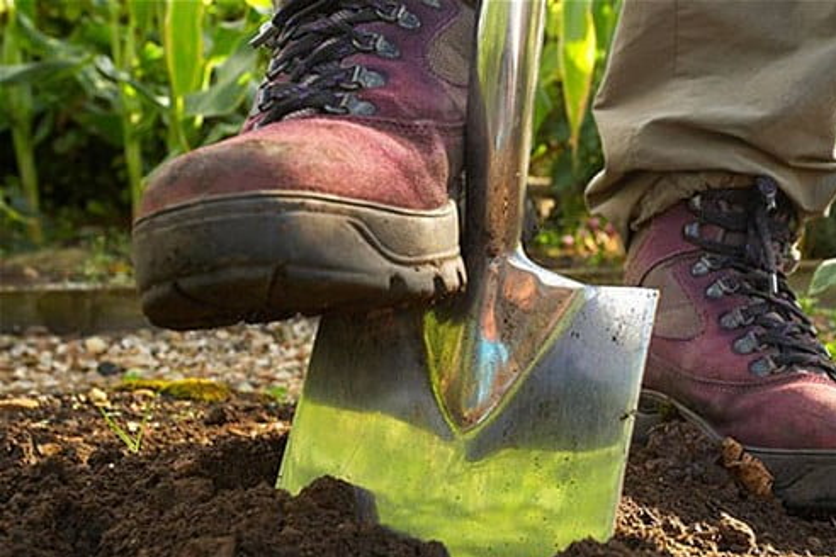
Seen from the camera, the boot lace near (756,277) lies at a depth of 53.1 in.
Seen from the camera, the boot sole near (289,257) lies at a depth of 39.7 in.
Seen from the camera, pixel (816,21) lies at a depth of 54.1 in.
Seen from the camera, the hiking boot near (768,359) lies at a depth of 51.8 in.
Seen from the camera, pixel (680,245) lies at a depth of 53.8 in.
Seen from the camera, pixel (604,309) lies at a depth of 44.3 in.
